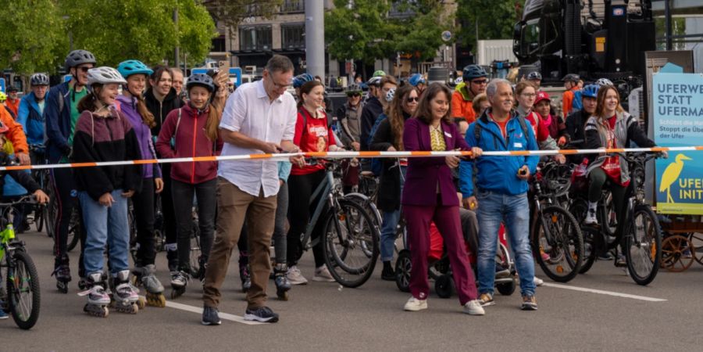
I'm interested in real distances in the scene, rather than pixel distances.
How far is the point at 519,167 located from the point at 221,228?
235 cm

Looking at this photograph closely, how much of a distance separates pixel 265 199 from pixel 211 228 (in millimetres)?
1431

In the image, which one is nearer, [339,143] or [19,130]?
[19,130]

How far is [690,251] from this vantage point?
11.6 m

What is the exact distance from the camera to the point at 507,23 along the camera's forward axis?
201 feet

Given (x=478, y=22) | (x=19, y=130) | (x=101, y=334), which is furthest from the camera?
(x=478, y=22)

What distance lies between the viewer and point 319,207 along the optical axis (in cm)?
1086

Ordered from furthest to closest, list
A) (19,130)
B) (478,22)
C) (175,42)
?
(478,22)
(175,42)
(19,130)

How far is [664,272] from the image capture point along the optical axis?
37.1 ft

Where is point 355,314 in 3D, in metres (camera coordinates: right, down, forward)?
(0.03, 1.06, 9.26)

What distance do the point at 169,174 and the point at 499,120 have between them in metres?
2.92

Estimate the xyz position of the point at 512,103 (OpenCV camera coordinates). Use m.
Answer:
(1.24, -0.56, 9.30)

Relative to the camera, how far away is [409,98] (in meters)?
10.6

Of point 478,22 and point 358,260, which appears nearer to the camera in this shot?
point 358,260

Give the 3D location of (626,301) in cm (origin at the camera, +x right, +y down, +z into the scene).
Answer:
(221, 100, 962)

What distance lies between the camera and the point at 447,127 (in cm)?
933

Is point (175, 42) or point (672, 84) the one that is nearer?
point (672, 84)

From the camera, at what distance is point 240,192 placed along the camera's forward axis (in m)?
8.66

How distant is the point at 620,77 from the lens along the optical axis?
24.9 meters

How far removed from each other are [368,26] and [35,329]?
63380 millimetres

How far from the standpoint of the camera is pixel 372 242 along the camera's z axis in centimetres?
1038

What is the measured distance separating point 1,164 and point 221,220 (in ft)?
6.91

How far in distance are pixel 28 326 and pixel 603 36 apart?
1893cm
